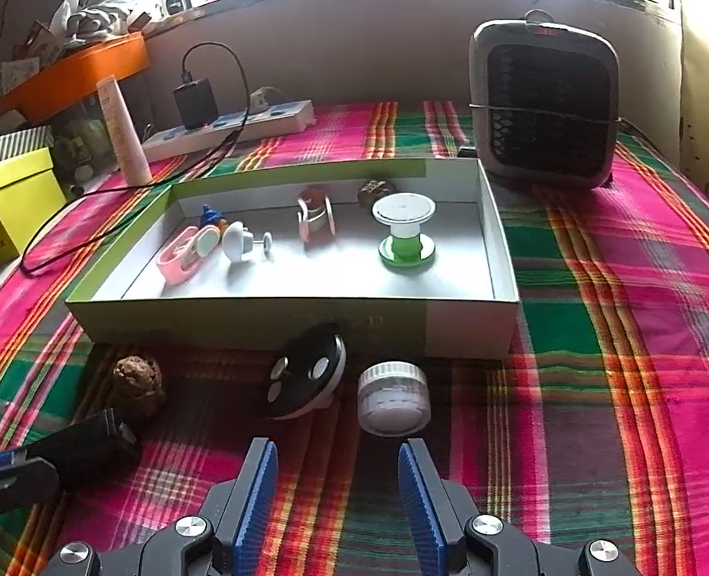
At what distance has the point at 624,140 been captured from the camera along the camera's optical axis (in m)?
0.40

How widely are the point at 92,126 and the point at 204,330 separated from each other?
1.810 ft

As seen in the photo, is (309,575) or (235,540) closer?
(235,540)

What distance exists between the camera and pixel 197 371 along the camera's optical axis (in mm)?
186

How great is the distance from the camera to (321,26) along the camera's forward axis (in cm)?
53.7

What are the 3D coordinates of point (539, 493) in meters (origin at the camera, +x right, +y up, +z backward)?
(0.070, -0.072, -0.121)

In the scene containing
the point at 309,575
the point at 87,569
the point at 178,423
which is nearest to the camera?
the point at 87,569

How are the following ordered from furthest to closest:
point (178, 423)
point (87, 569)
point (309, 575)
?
point (178, 423), point (309, 575), point (87, 569)

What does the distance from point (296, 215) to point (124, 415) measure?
0.597 ft

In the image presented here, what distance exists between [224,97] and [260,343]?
600mm

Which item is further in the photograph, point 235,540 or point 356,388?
point 356,388

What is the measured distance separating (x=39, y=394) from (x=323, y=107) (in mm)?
521

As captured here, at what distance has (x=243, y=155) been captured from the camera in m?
0.43

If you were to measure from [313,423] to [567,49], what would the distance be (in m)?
0.29

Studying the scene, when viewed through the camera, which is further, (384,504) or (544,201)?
(544,201)

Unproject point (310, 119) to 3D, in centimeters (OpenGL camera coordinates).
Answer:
(-5.4, 22.3, -49.1)

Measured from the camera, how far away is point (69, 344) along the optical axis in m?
0.22

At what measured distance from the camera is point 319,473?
140 millimetres

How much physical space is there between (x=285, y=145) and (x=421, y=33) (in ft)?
1.02

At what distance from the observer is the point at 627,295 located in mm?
192

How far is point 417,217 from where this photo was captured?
207 millimetres

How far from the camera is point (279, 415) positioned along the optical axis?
15.0 cm

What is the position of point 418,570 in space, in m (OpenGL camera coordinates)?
(0.023, -0.092, -0.107)
